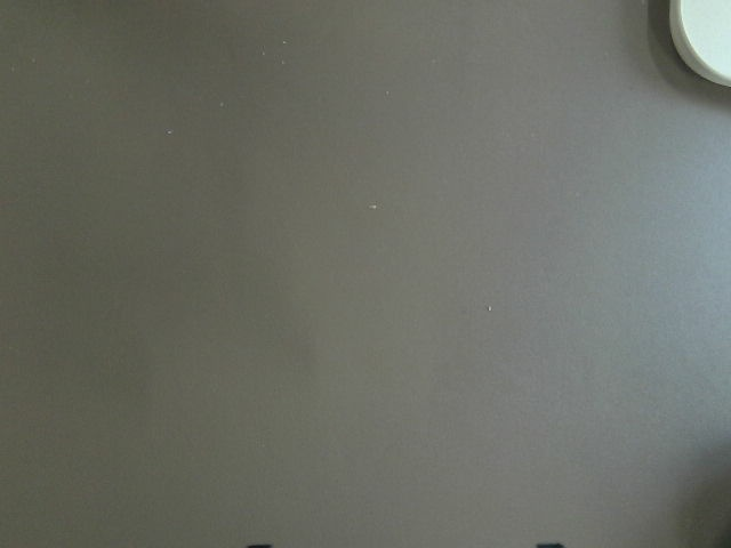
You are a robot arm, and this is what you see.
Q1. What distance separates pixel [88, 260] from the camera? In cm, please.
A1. 21.9 cm

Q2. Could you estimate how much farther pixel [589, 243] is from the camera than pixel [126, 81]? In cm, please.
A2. 4.3 cm

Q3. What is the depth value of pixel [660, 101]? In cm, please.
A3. 29.0 cm

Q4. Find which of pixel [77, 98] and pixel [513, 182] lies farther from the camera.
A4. pixel [513, 182]

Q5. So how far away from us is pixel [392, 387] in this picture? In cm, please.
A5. 24.2 cm

